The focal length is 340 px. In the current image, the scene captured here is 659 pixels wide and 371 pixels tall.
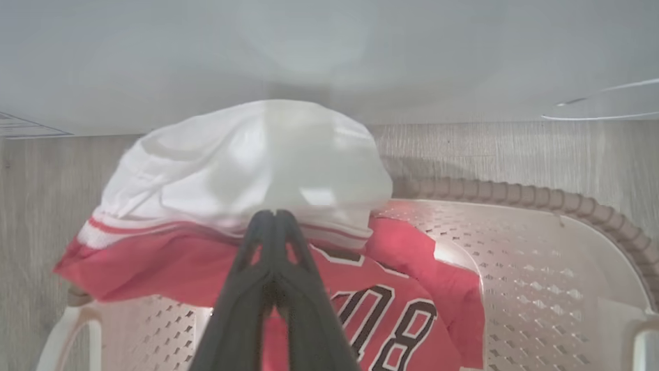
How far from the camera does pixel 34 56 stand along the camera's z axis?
153 mm

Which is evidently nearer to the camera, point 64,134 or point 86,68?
point 86,68

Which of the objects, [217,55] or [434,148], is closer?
[217,55]

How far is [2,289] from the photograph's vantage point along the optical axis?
0.28 m

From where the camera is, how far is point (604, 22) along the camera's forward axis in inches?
6.87

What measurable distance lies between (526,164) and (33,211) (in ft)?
1.61

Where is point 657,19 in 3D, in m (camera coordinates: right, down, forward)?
(0.152, -0.077, 0.173)

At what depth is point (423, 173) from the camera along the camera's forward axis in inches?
13.90

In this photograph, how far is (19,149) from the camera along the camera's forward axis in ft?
0.98

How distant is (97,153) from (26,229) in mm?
102

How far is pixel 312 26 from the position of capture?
0.512 ft

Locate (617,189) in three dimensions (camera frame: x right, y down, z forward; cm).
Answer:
(29.9, 0.4, 38.6)

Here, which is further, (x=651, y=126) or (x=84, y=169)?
(x=651, y=126)

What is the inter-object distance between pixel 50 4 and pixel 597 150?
1.542 ft

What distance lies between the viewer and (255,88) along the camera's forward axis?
22.6 cm

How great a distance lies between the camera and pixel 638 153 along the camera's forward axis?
0.40 m
